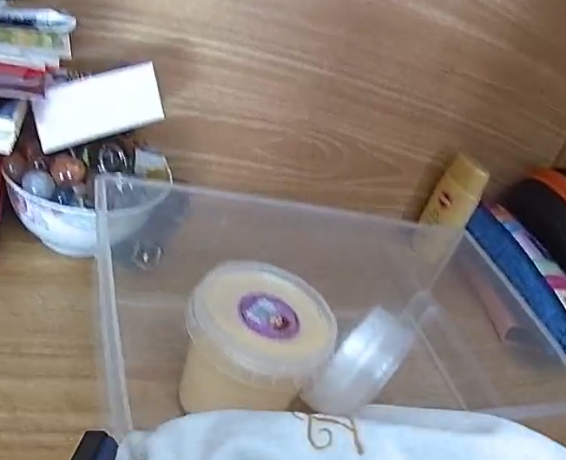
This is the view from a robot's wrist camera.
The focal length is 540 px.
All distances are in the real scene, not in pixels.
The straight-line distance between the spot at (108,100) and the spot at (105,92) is 0.2 inches.
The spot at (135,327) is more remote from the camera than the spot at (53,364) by 1.7 inches.
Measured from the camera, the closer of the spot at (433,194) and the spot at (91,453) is the spot at (91,453).
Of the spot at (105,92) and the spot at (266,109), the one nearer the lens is the spot at (105,92).
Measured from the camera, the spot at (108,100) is 11.0 inches away.
